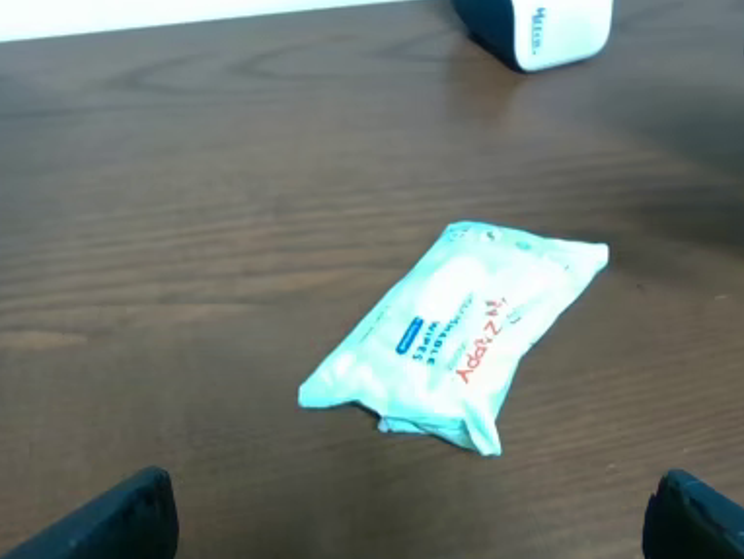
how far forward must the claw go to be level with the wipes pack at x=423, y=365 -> ~134 millimeters
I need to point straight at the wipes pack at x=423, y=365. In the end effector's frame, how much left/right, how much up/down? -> 7 millimeters to the right, then 64 millimeters down
